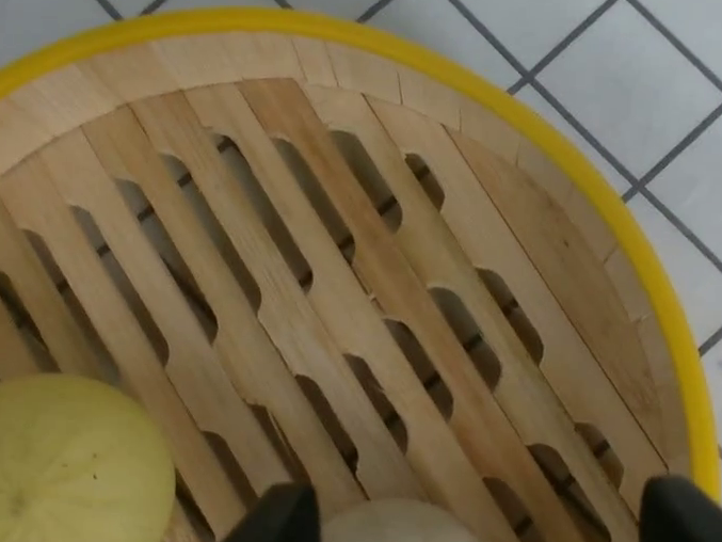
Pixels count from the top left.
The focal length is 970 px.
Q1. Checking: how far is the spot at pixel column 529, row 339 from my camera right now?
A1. The spot at pixel column 529, row 339 sits about 0.268 m away.

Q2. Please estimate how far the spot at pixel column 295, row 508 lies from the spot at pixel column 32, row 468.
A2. About 0.142 m apart.

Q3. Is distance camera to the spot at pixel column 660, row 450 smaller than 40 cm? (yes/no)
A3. Yes

